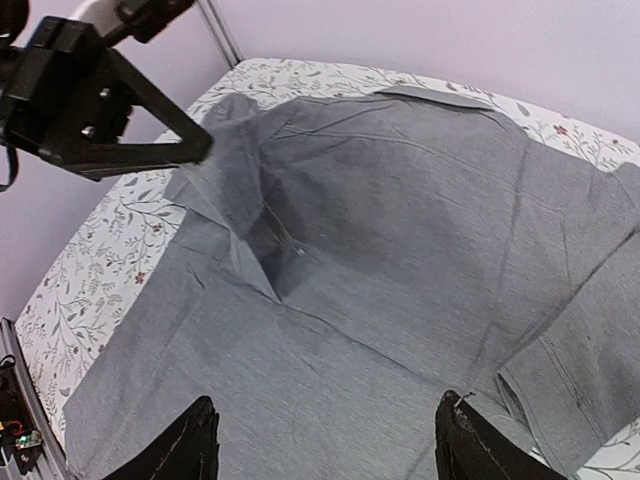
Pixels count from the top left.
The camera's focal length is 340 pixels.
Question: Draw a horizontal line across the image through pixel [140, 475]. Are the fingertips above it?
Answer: yes

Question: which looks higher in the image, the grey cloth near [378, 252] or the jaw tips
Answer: the grey cloth near [378, 252]

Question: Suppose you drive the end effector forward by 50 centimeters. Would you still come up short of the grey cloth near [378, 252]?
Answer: no

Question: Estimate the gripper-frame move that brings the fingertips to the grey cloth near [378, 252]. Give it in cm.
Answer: right: 5.3 centimeters, down: 6.1 centimeters, forward: 22.1 centimeters

